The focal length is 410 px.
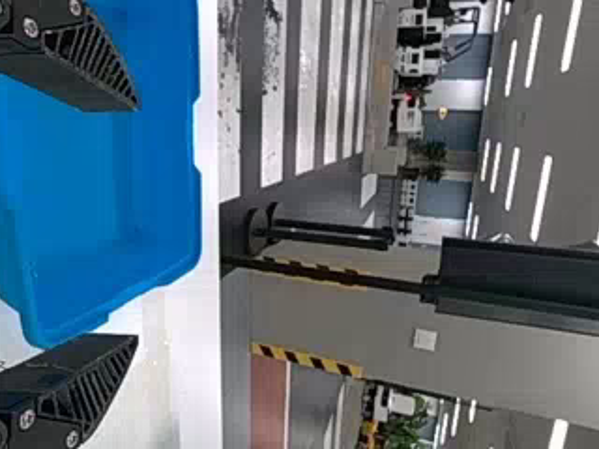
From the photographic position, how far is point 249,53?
2401 millimetres

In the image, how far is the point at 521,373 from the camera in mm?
2363

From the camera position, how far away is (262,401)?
131.69 inches

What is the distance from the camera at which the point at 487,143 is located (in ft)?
36.673

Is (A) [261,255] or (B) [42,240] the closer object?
(B) [42,240]

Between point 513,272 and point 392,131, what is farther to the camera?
point 392,131

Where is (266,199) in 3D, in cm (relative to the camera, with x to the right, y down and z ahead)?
(-24.1, -18.3, 293.3)

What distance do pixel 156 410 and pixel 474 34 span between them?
1293.9cm

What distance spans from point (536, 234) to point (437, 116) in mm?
8454

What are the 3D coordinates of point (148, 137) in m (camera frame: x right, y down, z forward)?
(-0.177, -0.102, 0.467)

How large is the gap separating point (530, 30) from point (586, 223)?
5.529m

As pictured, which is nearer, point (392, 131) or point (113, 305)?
point (113, 305)

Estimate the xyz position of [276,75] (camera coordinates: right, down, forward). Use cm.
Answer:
(-16.7, -104.1, 281.5)

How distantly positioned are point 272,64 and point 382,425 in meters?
10.352

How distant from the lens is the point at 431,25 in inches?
357.23

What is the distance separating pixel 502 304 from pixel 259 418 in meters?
2.404

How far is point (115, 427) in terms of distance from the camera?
499 millimetres

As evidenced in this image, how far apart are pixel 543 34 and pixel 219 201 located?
7174 millimetres

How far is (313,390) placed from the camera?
16.776 ft

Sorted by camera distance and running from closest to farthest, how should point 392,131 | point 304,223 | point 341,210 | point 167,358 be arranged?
point 167,358 → point 304,223 → point 341,210 → point 392,131

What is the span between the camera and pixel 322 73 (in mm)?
3908

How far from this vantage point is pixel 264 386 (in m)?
3.339

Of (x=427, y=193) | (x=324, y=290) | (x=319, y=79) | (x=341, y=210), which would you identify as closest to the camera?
(x=324, y=290)
